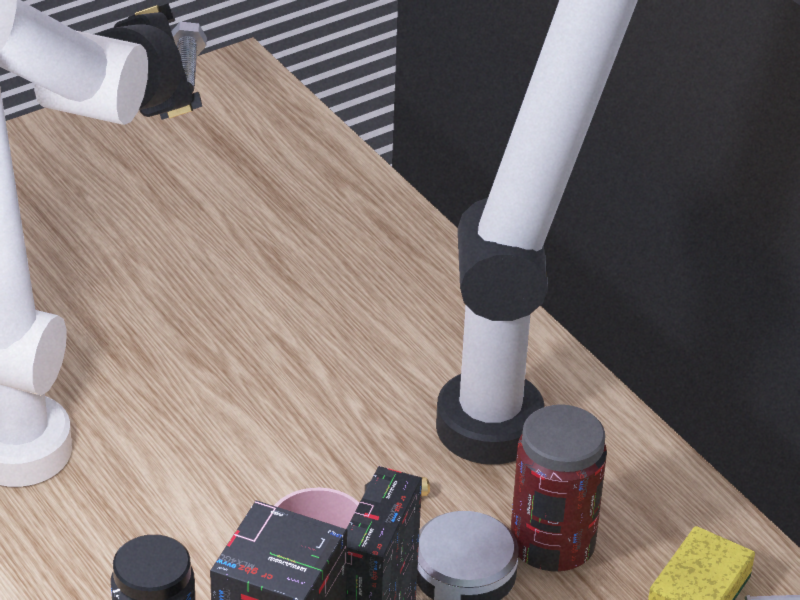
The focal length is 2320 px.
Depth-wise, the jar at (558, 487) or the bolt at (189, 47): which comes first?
The nearer one is the jar.

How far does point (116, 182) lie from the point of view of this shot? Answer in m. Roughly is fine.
Roughly 2.3 meters.

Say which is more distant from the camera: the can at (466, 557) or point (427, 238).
It would be point (427, 238).

